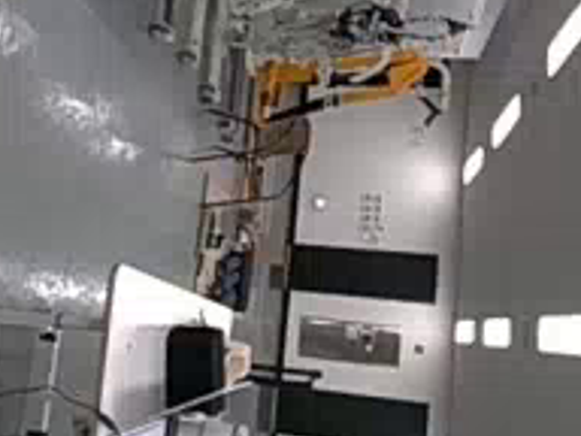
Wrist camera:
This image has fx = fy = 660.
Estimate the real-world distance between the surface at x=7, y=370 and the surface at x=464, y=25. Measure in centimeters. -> 331 centimeters
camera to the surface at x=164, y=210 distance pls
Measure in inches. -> 155 inches
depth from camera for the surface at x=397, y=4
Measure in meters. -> 4.27 meters
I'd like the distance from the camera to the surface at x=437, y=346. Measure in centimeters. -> 982 centimeters
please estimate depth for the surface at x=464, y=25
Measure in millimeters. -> 4153 millimeters
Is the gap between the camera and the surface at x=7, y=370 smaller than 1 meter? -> no
